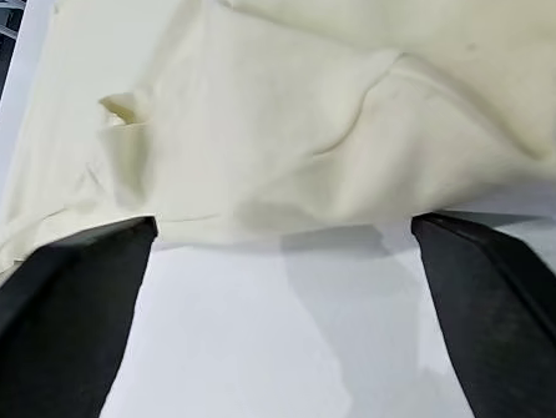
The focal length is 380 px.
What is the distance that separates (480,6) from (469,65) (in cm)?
1.4

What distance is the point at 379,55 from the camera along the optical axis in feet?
0.295

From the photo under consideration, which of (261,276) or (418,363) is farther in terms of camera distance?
(261,276)

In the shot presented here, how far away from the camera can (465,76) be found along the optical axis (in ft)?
0.257

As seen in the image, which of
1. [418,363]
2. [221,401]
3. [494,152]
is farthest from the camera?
[221,401]

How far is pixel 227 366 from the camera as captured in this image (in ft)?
0.478

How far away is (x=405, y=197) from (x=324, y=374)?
0.217 ft

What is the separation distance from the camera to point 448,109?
0.073 metres

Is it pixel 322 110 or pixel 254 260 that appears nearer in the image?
pixel 322 110

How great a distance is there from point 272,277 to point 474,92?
0.306ft

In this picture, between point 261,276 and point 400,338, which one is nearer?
point 400,338

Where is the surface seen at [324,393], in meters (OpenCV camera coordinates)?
(0.014, 0.056, 0.113)

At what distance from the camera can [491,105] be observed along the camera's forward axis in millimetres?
73

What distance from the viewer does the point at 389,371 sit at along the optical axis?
10.0 cm

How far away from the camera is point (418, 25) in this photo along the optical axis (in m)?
0.090

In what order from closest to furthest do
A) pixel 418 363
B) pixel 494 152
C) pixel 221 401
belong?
pixel 494 152, pixel 418 363, pixel 221 401

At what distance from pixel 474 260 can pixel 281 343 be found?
84 mm

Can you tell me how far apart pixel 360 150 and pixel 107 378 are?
0.072 m

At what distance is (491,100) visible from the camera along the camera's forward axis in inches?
2.89

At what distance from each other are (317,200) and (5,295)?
6.2 centimetres

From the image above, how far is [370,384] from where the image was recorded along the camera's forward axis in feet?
0.338

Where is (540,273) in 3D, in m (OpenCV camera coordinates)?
(0.042, 0.010, 0.057)

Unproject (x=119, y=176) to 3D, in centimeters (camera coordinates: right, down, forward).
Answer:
(-8.0, -1.6, 20.1)
